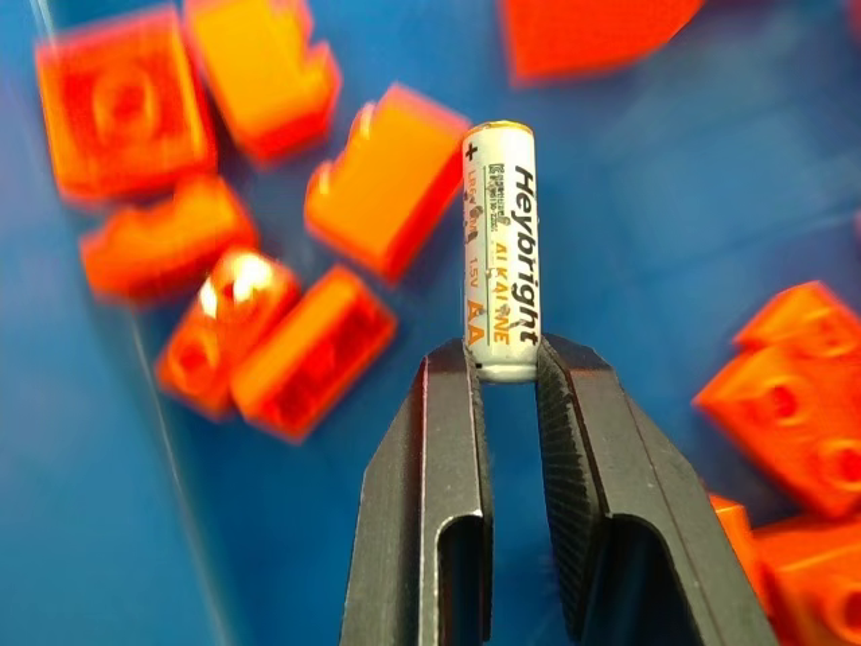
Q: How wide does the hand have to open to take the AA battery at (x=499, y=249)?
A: About 1.3 centimeters, judging by the image.
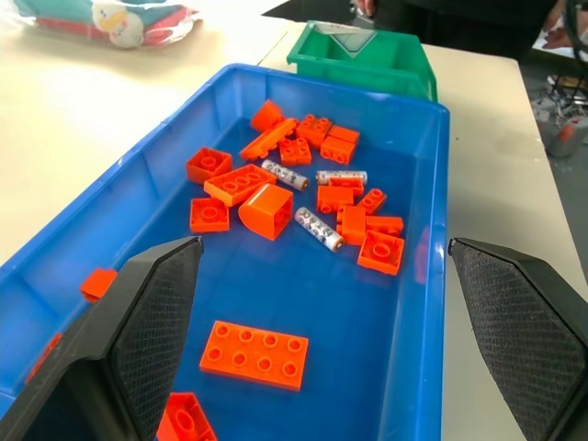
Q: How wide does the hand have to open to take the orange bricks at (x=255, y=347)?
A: About 3.0 centimeters, judging by the image.
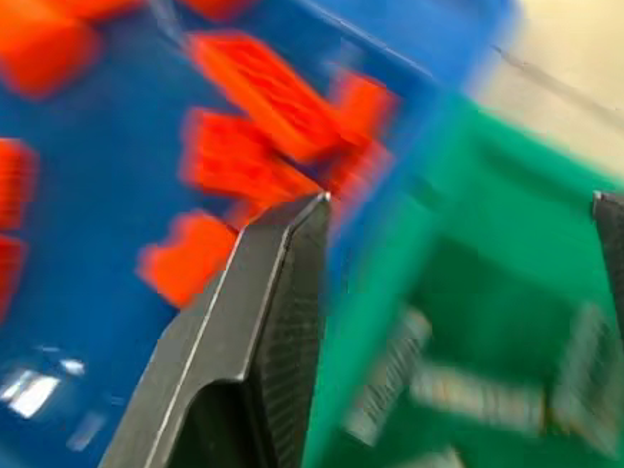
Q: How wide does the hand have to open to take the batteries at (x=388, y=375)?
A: About 1.3 centimeters, judging by the image.
